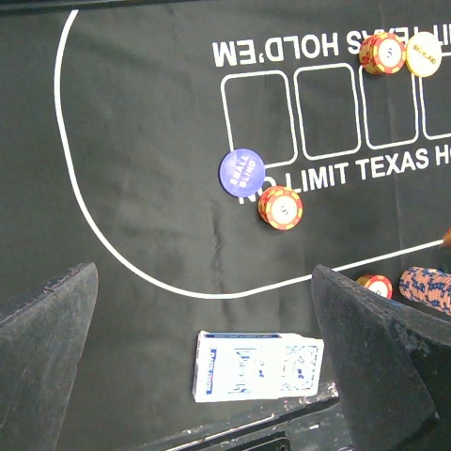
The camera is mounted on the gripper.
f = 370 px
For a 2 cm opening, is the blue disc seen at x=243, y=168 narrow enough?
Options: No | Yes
No
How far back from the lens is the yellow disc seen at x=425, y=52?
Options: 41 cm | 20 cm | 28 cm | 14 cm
41 cm
